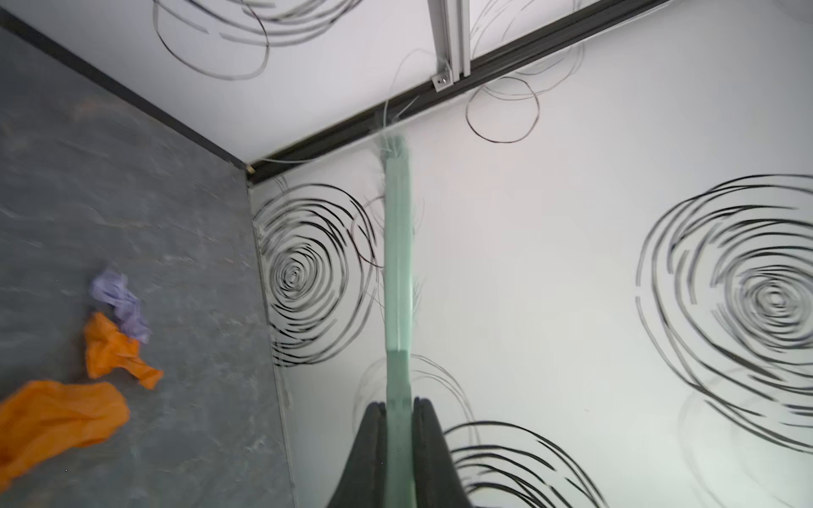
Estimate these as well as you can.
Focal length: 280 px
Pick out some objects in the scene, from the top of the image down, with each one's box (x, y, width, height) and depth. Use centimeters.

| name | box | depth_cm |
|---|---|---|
| purple cloth | [89, 270, 62, 74] | 26.5 |
| orange cloth | [84, 312, 79, 77] | 23.6 |

